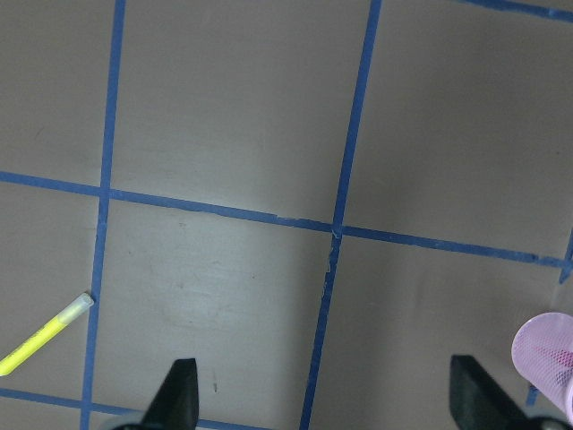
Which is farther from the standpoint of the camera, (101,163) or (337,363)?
(337,363)

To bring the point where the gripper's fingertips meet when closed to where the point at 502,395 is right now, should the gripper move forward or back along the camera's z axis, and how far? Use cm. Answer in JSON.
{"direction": "back", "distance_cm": 4.4}

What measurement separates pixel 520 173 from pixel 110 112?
414 millimetres

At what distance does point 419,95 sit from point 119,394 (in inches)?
17.57

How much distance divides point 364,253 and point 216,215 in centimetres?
15.8

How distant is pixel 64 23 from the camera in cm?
40.0

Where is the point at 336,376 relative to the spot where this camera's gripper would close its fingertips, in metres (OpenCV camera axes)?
(0.039, 0.116, 0.289)

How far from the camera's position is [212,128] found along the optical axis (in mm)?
412

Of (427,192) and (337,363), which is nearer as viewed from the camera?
(427,192)

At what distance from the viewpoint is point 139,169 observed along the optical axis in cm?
41.9

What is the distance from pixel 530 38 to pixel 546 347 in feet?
0.973

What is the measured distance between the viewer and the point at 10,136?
0.416 m

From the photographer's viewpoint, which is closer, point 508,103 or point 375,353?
point 508,103

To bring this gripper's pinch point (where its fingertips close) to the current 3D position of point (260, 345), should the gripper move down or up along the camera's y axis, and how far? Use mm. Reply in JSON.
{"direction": "down", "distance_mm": 80}

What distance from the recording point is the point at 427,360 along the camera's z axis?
0.446m

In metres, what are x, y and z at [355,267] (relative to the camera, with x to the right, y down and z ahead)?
(0.070, 0.053, 0.432)

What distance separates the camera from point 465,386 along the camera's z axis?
133mm

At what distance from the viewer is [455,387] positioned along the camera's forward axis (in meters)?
0.141

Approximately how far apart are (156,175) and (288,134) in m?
0.140

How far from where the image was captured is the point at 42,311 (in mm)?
441

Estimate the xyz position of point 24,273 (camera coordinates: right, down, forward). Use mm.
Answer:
(-278, 60, 436)

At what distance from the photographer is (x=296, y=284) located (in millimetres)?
435

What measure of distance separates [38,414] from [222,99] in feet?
1.313

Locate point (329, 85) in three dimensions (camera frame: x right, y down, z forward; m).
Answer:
(0.039, -0.128, 0.405)

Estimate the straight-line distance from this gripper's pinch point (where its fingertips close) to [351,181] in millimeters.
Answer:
279
